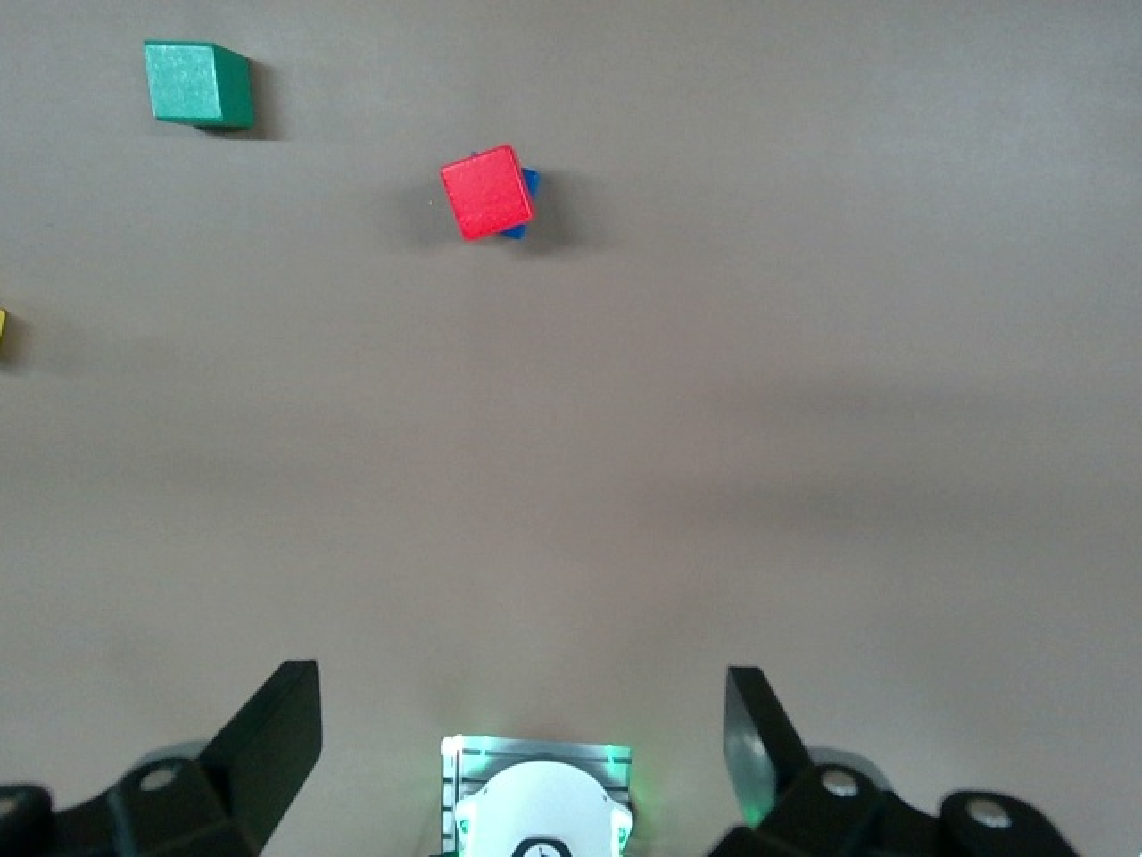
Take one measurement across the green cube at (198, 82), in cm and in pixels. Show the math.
True size ≈ 5.2 cm
Opposite edges: (197, 126), (200, 44)
Size in the image = √((200 - 197)² + (126 - 44)²) = 82 px
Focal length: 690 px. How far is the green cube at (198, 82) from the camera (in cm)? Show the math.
Depth = focal length · true size / size in the image = 690 · 5.2 / 82 = 43.8 cm
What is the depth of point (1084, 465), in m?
0.604
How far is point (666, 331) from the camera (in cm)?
57.1
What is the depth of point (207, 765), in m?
0.114
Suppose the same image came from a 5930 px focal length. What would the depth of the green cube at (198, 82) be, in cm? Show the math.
Depth = focal length · true size / size in the image = 5930 · 5.2 / 82 = 376.0 cm
